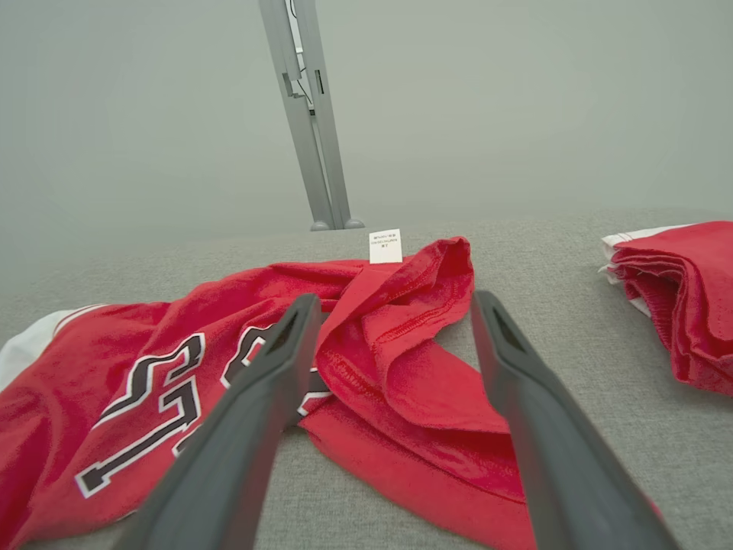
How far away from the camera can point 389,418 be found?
185 mm

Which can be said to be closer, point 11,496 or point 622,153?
point 11,496

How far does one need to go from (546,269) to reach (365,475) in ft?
0.73

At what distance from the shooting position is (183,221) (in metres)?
0.78

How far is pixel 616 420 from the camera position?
194 millimetres

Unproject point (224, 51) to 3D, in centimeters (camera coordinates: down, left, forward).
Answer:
(-35.1, 22.2, 59.0)

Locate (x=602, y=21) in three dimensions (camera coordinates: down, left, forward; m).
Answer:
(-0.360, -0.335, 0.507)

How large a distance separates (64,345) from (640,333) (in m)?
0.35

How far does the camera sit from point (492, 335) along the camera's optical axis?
8.9cm

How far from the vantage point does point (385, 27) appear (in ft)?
1.79

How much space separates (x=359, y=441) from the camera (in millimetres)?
191

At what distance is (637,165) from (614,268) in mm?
485

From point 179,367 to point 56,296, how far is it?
270mm

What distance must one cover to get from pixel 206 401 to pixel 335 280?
0.11m

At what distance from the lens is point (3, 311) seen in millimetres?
370

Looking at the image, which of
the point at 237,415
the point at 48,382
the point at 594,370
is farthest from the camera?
the point at 594,370

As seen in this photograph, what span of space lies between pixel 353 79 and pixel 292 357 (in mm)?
605

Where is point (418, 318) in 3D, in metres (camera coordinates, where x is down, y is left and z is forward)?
(0.026, -0.030, 0.220)

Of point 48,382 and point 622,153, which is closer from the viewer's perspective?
point 48,382

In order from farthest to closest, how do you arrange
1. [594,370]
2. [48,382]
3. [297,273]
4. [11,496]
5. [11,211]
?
[11,211] > [297,273] > [594,370] > [48,382] > [11,496]

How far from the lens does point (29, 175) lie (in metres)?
0.76

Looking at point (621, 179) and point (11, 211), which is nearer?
point (621, 179)

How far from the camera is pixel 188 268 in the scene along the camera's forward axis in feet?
1.28
